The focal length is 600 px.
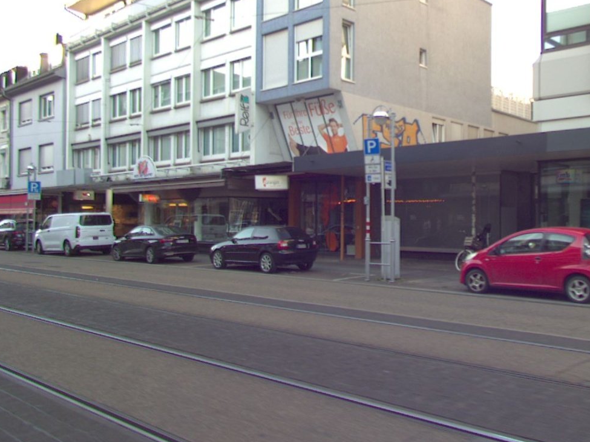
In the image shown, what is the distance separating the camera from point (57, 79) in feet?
129

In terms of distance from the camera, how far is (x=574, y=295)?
11376 millimetres

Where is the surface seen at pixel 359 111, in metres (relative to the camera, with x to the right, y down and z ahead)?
(2.53, -4.16, 23.31)

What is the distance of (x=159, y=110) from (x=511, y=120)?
18716mm

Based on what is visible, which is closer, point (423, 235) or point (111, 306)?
point (111, 306)

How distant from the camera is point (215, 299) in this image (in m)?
11.3

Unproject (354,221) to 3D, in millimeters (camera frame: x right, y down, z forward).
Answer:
(2499, 21, 24909)

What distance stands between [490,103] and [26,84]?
30.1 metres

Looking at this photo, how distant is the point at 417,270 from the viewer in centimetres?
1871

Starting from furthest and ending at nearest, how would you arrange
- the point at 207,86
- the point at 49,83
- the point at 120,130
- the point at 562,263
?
the point at 49,83 > the point at 120,130 > the point at 207,86 > the point at 562,263

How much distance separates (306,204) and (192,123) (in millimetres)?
6725

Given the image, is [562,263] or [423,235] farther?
[423,235]

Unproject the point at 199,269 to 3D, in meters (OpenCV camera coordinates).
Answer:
(-3.18, 1.59, 21.15)

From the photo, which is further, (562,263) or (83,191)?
(83,191)

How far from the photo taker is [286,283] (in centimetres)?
1558

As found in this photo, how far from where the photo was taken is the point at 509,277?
12.4m

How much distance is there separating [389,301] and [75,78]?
32830 mm

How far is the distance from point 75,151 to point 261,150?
1810cm

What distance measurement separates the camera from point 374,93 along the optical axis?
78.7 feet

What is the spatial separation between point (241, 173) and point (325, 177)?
3.37 metres

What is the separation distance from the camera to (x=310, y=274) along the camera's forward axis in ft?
59.8

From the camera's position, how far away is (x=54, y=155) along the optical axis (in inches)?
1581

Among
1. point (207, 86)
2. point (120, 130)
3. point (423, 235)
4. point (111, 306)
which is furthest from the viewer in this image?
point (120, 130)
